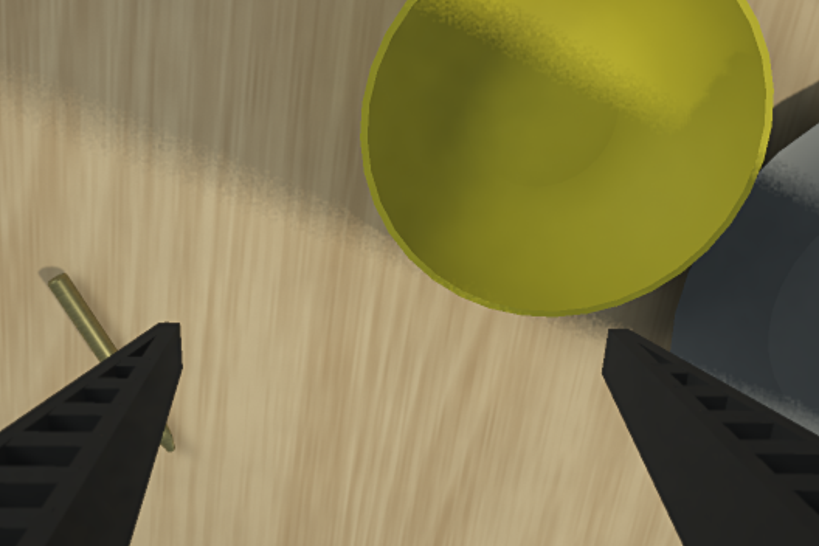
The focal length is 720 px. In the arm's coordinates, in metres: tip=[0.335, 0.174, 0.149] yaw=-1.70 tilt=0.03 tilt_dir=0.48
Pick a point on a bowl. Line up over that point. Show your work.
Bowl: pixel (566, 114)
Spot straight below the gripper: (370, 122)
Gap right in the image ≈ 0.091 m
Gap up in the image ≈ -0.001 m
Image right, in the arm's axes = (cos(yaw), sin(yaw)) = (cos(-1.70), sin(-1.70)) = (-0.129, -0.992)
Image up, in the arm's axes = (-sin(yaw), cos(yaw)) = (0.992, -0.129)
Move = gap right × image right + gap up × image up = 0.091 × (-0.129, -0.992) + (-0.001) × (0.992, -0.129) = (-0.013, -0.090) m
New position = tip + move = (0.335, 0.174) + (-0.013, -0.090) = (0.322, 0.084) m
Distance to move = √((-0.013)² + (-0.090)²) = 0.091 m
Already lined up (within 0.02 m)? 0.091 ≥ 0.02, so no
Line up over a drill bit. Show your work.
Drill bit: pixel (90, 329)
Spot straight below the gripper: (370, 122)
Gap right in the image ≈ -0.136 m
Gap up in the image ≈ -0.115 m
Image right, in the arm's axes = (cos(yaw), sin(yaw)) = (cos(-1.70), sin(-1.70)) = (-0.129, -0.992)
Image up, in the arm's axes = (-sin(yaw), cos(yaw)) = (0.992, -0.129)
Move = gap right × image right + gap up × image up = -0.136 × (-0.129, -0.992) + (-0.115) × (0.992, -0.129) = (-0.097, 0.150) m
New position = tip + move = (0.335, 0.174) + (-0.097, 0.150) = (0.238, 0.324) m
Distance to move = √((-0.097)² + 0.150²) = 0.179 m
Already lined up (within 0.02 m)? 0.179 ≥ 0.02, so no
